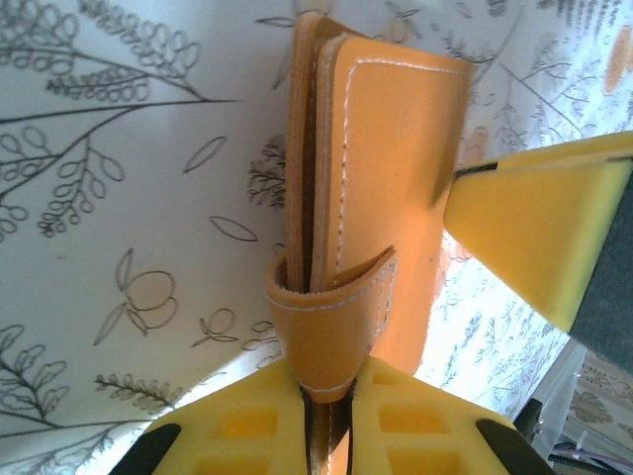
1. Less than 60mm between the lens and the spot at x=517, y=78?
nope
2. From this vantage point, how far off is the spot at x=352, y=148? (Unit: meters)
0.069m
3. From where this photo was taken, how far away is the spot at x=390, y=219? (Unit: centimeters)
8.9cm
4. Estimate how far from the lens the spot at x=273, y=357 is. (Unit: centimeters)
10.9cm
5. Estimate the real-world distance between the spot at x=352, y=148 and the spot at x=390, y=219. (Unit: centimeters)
2.5cm
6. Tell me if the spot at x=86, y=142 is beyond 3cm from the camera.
yep
